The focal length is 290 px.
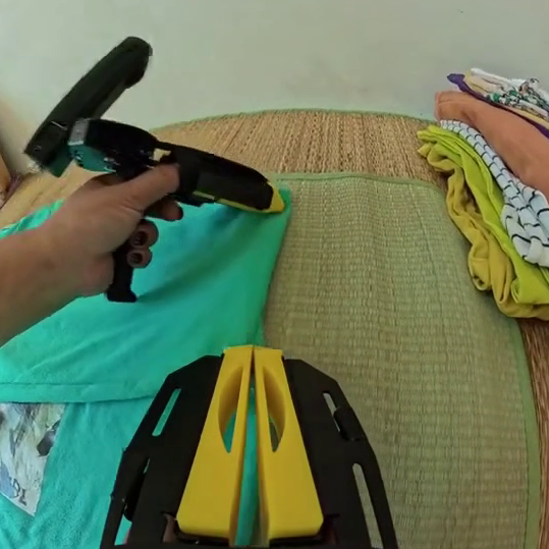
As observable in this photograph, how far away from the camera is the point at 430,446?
0.459ft

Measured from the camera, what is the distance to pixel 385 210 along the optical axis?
0.287 m

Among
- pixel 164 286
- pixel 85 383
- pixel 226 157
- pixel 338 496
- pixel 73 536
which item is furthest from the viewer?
pixel 226 157

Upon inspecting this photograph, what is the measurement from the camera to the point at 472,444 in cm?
13.5

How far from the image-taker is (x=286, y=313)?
0.219m

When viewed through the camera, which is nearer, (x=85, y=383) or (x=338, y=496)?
(x=338, y=496)

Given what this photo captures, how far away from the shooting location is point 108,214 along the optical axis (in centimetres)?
17.5

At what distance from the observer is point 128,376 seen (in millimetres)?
194

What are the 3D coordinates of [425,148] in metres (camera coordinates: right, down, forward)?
(0.202, -0.181, 0.355)

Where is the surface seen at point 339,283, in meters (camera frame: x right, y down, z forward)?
(0.053, 0.006, 0.232)

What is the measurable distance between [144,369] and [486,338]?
26.4 centimetres

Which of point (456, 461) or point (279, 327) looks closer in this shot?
point (456, 461)

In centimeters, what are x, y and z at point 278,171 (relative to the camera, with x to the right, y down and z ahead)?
(0.7, -13.1, 36.2)

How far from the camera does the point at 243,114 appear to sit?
1.678 feet

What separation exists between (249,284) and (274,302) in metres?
0.025

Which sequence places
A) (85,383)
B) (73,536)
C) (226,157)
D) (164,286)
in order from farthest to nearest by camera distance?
(226,157) > (164,286) > (85,383) > (73,536)

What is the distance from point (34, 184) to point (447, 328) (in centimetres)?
88.2

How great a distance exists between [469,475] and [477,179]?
0.845 feet

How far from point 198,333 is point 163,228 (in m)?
0.152

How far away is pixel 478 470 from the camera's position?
124mm

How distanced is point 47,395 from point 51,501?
0.312 feet

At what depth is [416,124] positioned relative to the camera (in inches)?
17.22

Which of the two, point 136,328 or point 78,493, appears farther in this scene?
point 136,328
